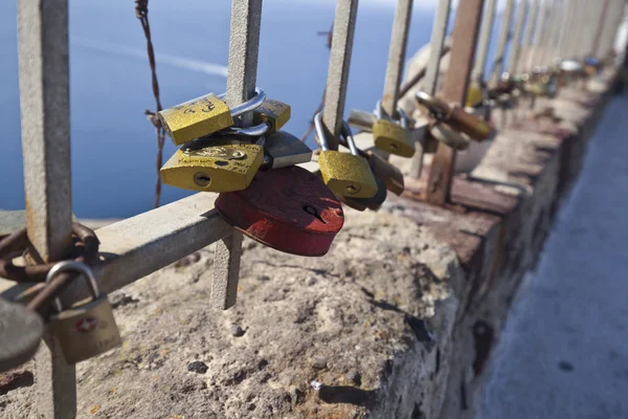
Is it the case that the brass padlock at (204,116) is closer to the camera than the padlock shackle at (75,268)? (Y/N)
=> N.
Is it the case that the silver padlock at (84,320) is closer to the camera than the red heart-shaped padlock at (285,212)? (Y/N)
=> Y.
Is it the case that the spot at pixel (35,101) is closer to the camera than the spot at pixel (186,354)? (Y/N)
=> Y.
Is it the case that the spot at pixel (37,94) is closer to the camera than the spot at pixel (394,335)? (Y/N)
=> Y.
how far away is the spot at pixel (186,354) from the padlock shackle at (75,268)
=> 7.9 in.
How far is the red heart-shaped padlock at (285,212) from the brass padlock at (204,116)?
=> 2.6 in.
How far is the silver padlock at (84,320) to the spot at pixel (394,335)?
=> 11.5 in.
